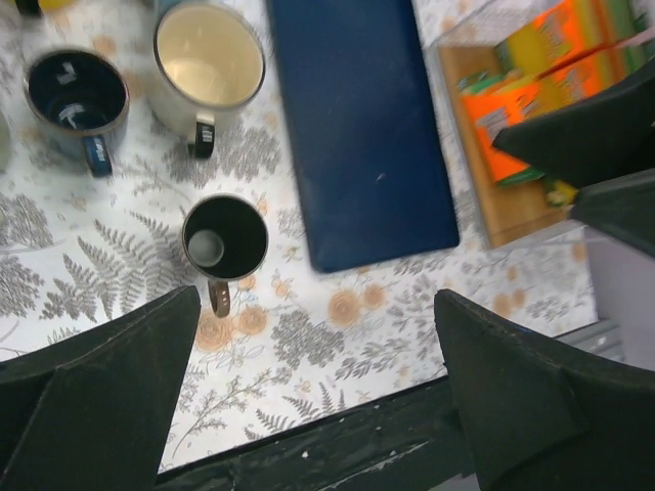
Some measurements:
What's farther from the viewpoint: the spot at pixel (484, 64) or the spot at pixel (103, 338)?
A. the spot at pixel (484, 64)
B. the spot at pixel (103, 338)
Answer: A
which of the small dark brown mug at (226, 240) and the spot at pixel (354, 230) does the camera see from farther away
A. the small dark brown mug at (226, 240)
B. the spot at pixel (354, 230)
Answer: B
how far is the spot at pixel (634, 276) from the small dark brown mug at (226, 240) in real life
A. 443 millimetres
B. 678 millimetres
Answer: B
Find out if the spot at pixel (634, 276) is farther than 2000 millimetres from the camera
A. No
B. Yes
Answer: A
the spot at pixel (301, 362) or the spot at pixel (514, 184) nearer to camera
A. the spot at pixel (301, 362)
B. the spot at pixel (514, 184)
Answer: A
